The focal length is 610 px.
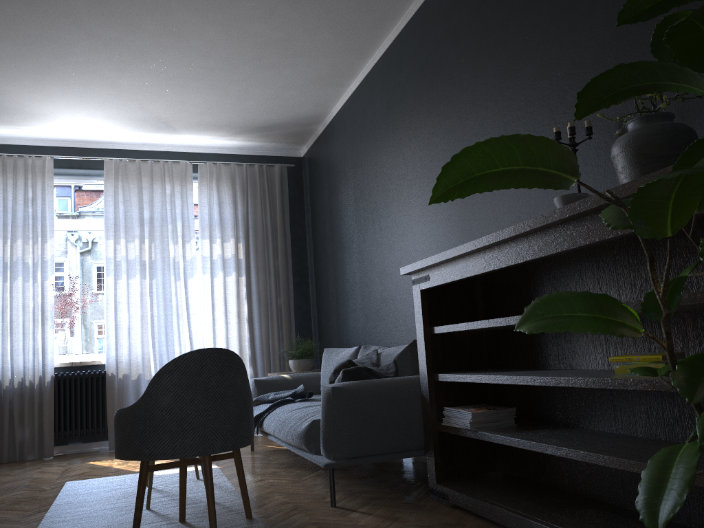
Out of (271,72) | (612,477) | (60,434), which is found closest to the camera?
(612,477)

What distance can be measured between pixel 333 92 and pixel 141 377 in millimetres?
3187

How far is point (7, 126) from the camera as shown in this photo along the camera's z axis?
5.55 metres

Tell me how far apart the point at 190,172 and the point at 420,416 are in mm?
4060

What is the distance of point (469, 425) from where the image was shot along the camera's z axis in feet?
8.81

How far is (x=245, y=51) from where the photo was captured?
449 cm

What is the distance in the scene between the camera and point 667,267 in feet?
3.12

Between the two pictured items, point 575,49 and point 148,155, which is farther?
point 148,155

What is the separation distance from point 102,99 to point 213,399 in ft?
11.6

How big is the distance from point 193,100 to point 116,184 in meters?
1.28

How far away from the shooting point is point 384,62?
4540mm

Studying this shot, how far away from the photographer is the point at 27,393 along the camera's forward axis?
5.40 metres

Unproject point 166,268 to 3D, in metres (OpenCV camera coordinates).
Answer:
(-1.81, -0.05, 5.94)

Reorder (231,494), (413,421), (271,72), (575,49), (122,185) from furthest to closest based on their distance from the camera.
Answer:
(122,185), (271,72), (231,494), (413,421), (575,49)

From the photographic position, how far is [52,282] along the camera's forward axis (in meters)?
5.65

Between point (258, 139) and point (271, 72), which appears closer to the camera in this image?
point (271, 72)

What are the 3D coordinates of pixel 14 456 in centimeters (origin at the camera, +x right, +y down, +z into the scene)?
(-296, 160, 534)

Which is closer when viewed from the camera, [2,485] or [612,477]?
[612,477]

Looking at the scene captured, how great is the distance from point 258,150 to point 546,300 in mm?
5895

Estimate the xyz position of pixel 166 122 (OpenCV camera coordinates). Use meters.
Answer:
(-1.74, -1.42, 5.70)

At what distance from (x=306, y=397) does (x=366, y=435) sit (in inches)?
55.8

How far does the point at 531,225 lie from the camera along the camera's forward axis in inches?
84.0

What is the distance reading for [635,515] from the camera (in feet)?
7.30
